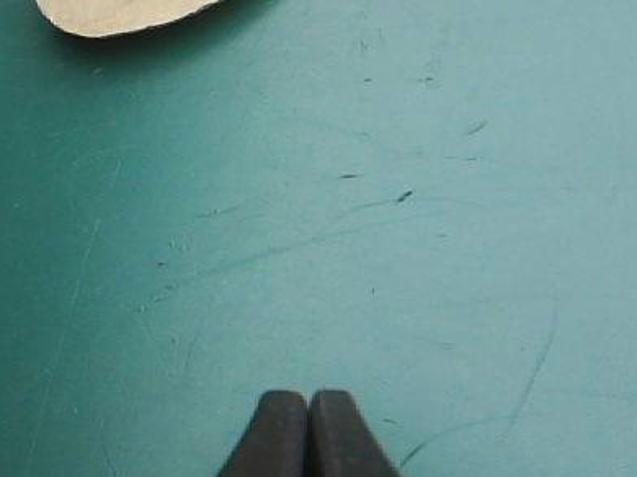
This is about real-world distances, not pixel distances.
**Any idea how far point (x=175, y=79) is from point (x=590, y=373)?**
Around 159 millimeters

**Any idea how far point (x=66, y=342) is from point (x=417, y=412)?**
Around 107 millimeters

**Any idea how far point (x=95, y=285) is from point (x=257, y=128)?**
Around 71 millimeters

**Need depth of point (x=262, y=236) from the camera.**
Around 251 millimeters

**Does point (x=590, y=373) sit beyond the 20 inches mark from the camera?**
No

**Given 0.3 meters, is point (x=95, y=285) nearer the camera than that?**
Yes

